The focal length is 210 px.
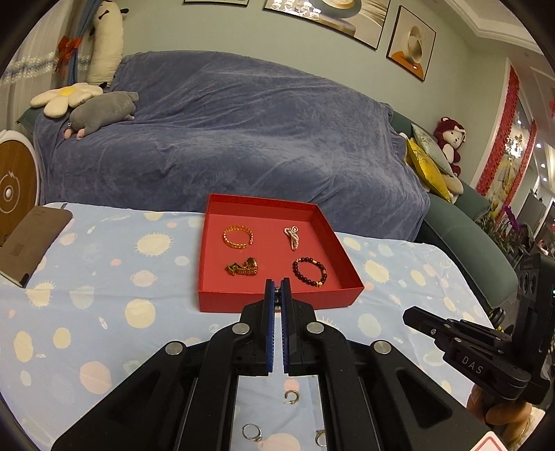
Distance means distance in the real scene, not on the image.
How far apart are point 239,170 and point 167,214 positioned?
0.459 meters

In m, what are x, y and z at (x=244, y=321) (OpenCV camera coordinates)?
(-0.015, 0.039, 0.090)

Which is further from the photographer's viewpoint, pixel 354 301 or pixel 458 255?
pixel 458 255

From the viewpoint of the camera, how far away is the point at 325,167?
92.5 cm

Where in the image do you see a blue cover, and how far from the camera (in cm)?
[242, 139], 90.2 cm

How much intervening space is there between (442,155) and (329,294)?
1.785 m

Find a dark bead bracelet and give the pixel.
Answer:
(310, 272)

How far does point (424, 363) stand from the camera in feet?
0.838

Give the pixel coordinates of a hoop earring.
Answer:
[291, 396]

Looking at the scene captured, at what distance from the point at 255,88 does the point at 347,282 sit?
1.157 metres

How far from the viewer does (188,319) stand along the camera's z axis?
0.247 meters

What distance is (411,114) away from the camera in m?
1.481

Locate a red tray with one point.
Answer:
(268, 251)

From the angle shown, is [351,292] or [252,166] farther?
[252,166]

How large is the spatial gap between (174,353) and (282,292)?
0.211 feet

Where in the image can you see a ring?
[250,432]

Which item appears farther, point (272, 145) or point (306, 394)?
point (272, 145)

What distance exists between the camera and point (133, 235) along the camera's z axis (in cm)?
32.8

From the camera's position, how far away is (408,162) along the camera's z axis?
1.313 meters

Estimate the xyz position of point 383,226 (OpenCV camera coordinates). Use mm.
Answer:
(542, -35, 1023)

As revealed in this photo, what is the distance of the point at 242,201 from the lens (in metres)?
0.439

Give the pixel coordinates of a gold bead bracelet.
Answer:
[237, 237]

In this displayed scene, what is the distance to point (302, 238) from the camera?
0.450m
